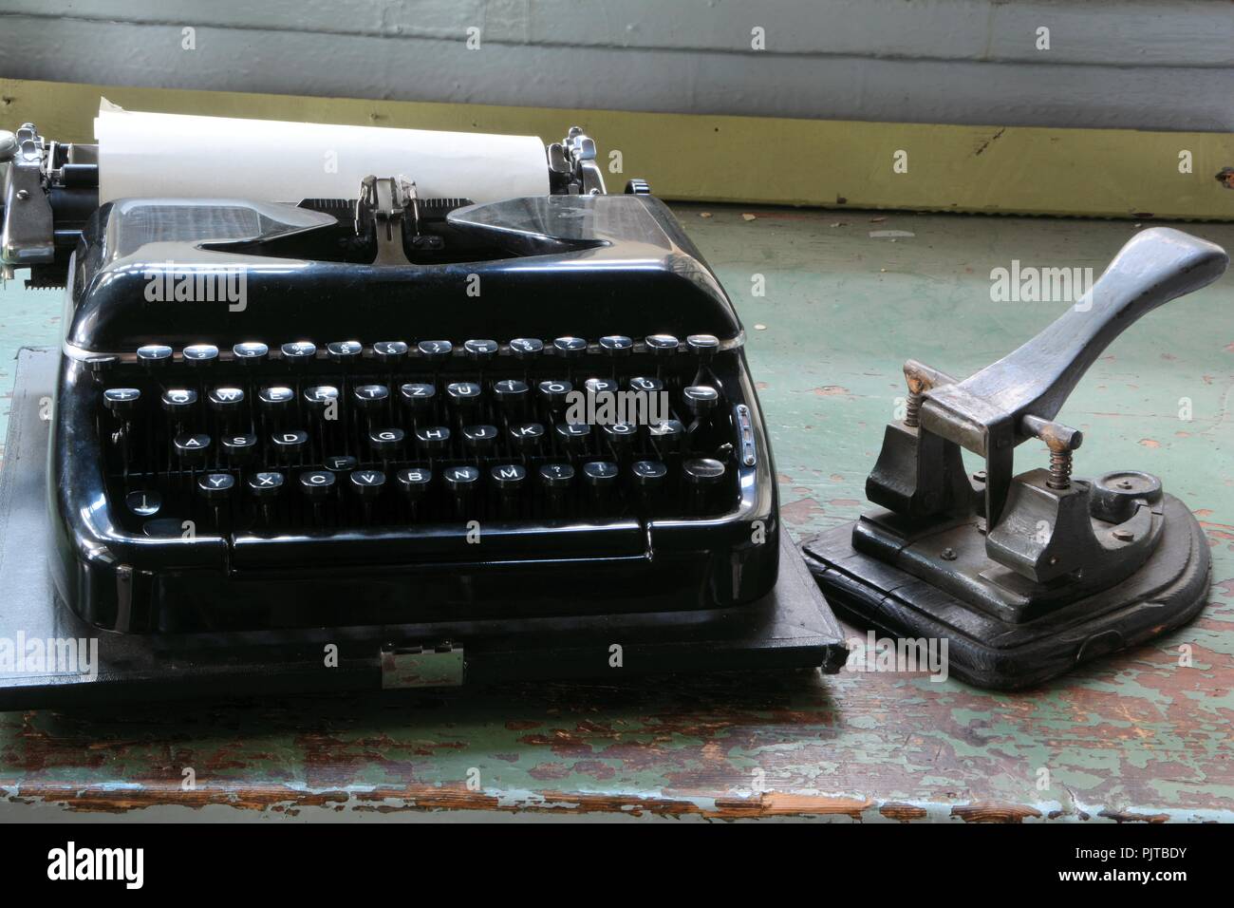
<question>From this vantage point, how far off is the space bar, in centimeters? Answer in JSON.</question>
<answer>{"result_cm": 79.8}</answer>
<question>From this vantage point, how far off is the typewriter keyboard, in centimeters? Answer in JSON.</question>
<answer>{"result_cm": 81.4}</answer>
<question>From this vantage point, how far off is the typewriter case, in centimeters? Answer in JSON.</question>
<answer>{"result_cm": 80.5}</answer>
